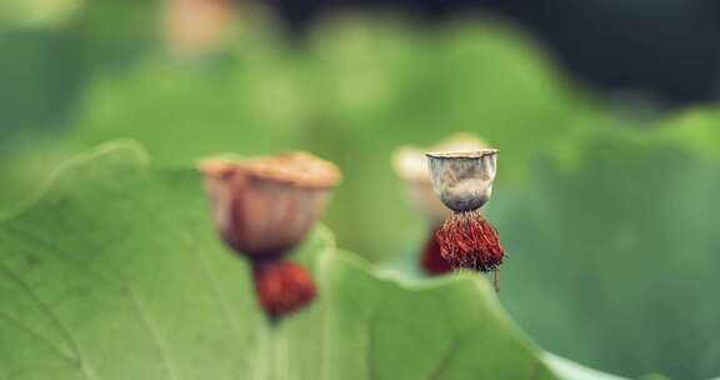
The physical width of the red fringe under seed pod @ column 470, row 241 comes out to 4 cm.
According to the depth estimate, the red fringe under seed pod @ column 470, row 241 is 117 cm from the camera.
